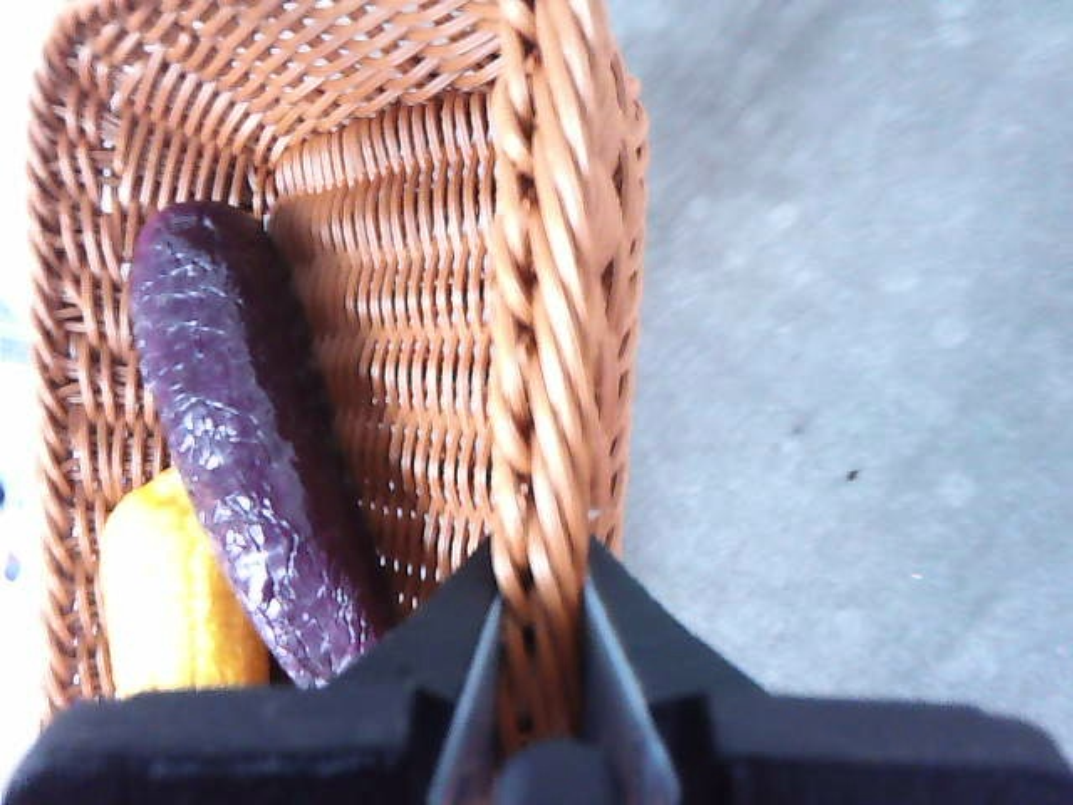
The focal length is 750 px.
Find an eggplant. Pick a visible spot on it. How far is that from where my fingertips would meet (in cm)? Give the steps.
Where the fingertips would meet: pixel (549, 546), depth ≈ 13.4 cm
Eggplant: pixel (222, 331), depth ≈ 20.1 cm
Ahead = object depth - fingertip depth = 20.1 - 13.4 = 6.7 cm
Right of the fingertips ≈ -8.7 cm
Down from the fingertips ≈ -4.4 cm
Straight-line distance = √(ahead² + right² + down²) = √(6.7² + (-8.7)² + (-4.4)²) = 11.8 cm
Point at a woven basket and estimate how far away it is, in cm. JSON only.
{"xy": [438, 155], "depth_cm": 21.1}
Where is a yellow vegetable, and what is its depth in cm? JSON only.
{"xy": [180, 633], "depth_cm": 20.2}
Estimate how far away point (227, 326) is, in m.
0.20
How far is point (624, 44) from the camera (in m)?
0.33
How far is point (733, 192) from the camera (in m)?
0.30
